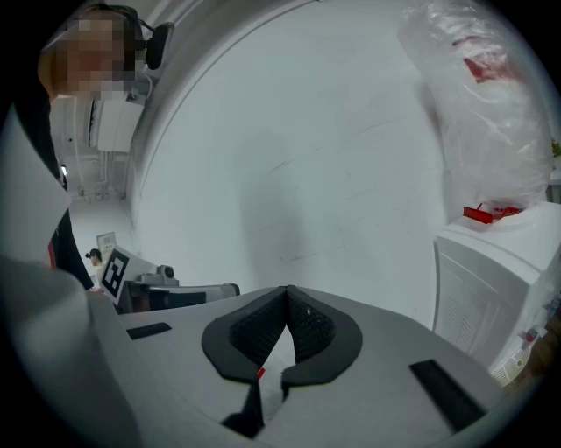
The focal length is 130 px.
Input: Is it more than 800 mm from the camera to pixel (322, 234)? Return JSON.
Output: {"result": false}
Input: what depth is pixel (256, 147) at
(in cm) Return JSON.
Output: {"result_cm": 42}
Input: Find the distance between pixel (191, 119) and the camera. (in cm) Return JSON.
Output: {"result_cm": 57}
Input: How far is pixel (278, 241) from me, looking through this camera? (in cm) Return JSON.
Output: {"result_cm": 44}
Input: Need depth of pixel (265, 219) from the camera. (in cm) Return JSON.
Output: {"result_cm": 45}
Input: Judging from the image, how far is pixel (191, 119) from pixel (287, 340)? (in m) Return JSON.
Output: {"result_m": 1.29}
